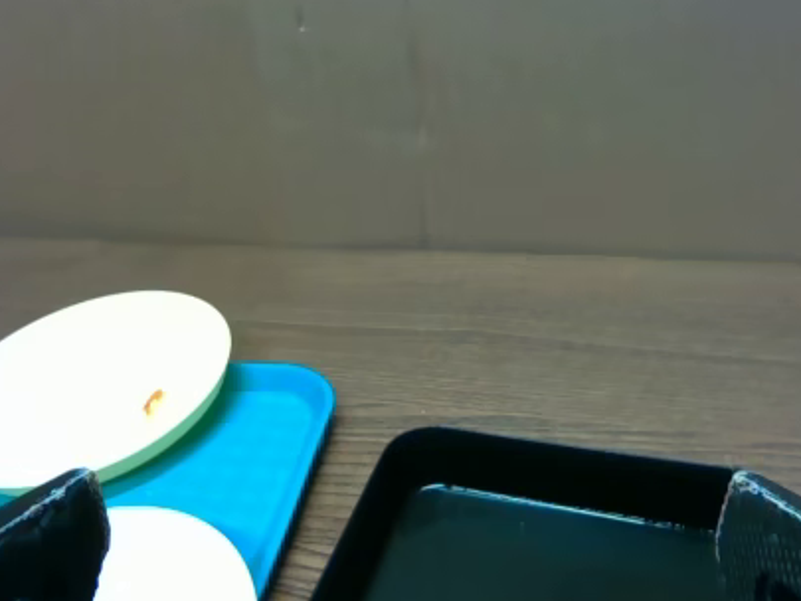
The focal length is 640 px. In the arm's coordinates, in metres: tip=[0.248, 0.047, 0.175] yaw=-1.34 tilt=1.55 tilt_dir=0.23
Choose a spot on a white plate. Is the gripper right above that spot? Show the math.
White plate: at (80, 398)
Spot straight below the gripper: below the picture
Error right in the picture ~ -0.237 m
Error up in the picture ~ 0.282 m
Picture right, in the arm's axes = (cos(yaw), sin(yaw)) = (cos(-1.34), sin(-1.34)) = (0.229, -0.973)
Picture up, in the arm's axes = (-sin(yaw), cos(yaw)) = (0.973, 0.229)
Move = error right * picture right + error up * picture up = -0.237 * (0.229, -0.973) + 0.282 * (0.973, 0.229) = (0.220, 0.295) m
Goal = tip + move = (0.248, 0.047) + (0.220, 0.295) = (0.468, 0.342) m
Distance to move = sqrt(0.220**2 + 0.295**2) = 0.368 m
Lined up (within 0.02 m)? 0.368 >= 0.02, so no
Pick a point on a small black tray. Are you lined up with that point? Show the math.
Small black tray: at (515, 532)
Spot straight below the gripper: below the picture
Error right in the picture ~ 0.040 m
Error up in the picture ~ 0.159 m
Picture right, in the arm's axes = (cos(yaw), sin(yaw)) = (cos(-1.34), sin(-1.34)) = (0.229, -0.973)
Picture up, in the arm's axes = (-sin(yaw), cos(yaw)) = (0.973, 0.229)
Move = error right * picture right + error up * picture up = 0.040 * (0.229, -0.973) + 0.159 * (0.973, 0.229) = (0.164, -0.003) m
Goal = tip + move = (0.248, 0.047) + (0.164, -0.003) = (0.412, 0.044) m
Distance to move = sqrt(0.164**2 + (-0.003)**2) = 0.164 m
Lined up (within 0.02 m)? 0.164 >= 0.02, so no
